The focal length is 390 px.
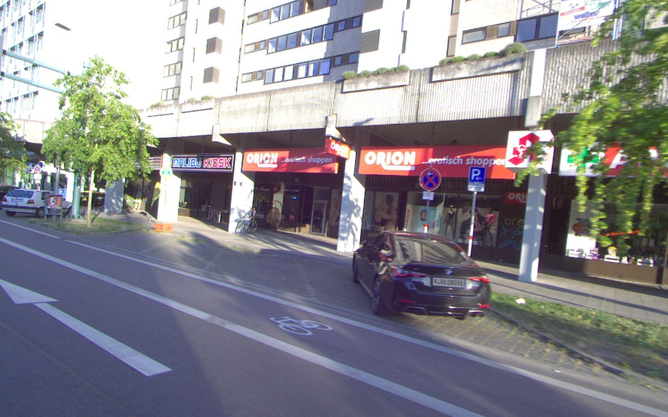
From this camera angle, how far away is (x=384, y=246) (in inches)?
308

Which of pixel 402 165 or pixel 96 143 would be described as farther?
pixel 96 143

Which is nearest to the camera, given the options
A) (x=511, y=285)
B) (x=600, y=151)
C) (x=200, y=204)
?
(x=600, y=151)

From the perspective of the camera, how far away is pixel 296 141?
21427mm

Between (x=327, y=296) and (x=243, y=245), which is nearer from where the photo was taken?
(x=327, y=296)

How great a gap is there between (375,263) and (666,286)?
13.7 metres

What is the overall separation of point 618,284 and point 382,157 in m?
9.71

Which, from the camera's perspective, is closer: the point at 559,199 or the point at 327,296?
the point at 327,296

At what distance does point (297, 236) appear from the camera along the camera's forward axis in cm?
2303

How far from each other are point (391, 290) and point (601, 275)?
13897mm

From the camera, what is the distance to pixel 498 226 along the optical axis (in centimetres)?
1922

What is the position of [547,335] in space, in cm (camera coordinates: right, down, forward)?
(354, 204, 641)

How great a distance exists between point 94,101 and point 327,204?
15593 millimetres

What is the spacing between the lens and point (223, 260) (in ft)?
39.6

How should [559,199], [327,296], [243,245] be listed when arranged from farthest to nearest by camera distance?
[559,199] > [243,245] > [327,296]

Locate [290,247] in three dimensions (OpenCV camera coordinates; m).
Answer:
(-1.86, 1.62, 16.59)

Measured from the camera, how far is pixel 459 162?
14005mm

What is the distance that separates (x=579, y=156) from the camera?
5.40 m

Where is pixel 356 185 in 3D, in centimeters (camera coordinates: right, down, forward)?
(98, -97, 1695)

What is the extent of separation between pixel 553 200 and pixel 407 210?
22.7ft

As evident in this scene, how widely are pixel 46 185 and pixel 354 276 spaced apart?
40843mm

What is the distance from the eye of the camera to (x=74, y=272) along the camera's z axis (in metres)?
7.77

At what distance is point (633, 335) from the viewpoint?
7.26 meters
